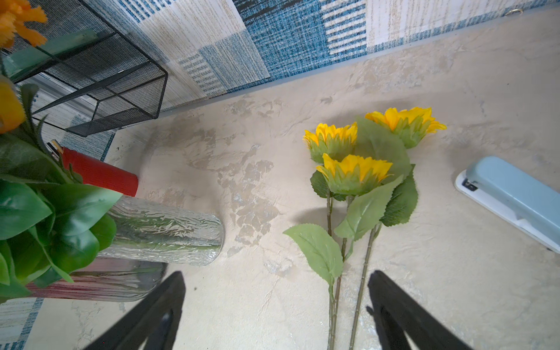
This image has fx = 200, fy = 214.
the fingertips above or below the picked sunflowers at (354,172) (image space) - Below
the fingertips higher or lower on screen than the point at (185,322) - Higher
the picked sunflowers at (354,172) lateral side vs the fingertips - Right
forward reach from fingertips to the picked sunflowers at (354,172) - 13.9 centimetres
